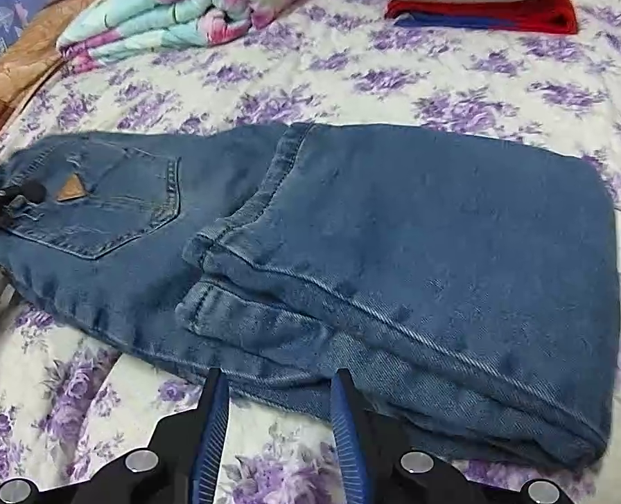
Q1. I'm trying to figure out if the bed at (520, 94) or the point at (324, 268) is closer to the camera. Which?
A1. the point at (324, 268)

Q2. What depth does the camera see the point at (342, 71) at?
A2. approx. 37.4 cm

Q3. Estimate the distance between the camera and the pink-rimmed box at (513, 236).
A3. I'd need a view that shows the pink-rimmed box, and this one doesn't.

Q4. hey which is further back, the point at (393, 469) or the point at (24, 460)
A4. the point at (24, 460)

